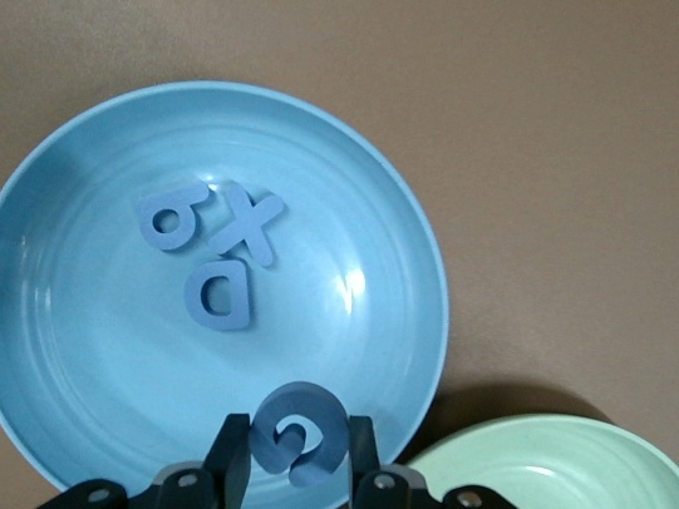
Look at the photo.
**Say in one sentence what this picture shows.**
Your gripper is holding a blue letter-shaped piece over a blue plate that has three more blue letter pieces on it, with part of a green dish nearby.

**Where along the depth axis is the blue plate seen at <75, 383>, counting from the camera? Tell me briefly.**
Looks like 21.4 centimetres.

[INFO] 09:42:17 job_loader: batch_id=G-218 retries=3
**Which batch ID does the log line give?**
The batch ID in the log line is G-218.

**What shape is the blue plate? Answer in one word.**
Round

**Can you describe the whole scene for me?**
A large blue plate sits on a plain brown surface with three blue letter-shaped pieces on it, one of them an X. Your black gripper fingers hold another blue piece with a curled shape over the plate's lower edge. Part of a pale green dish shows in the bottom right corner.

**Measured from the camera, is the spot at pixel <657, 220> farther than the spot at pixel <39, 169>?**
yep

**How far is it from the spot at pixel <476, 435> over to the blue plate seen at <75, 383>? Tell me briefly.**
~18.5 centimetres

**Which object has the greater depth, the spot at pixel <454, 366> or the spot at pixel <39, 168>? Answer in a sentence.**
The spot at pixel <454, 366> is further.

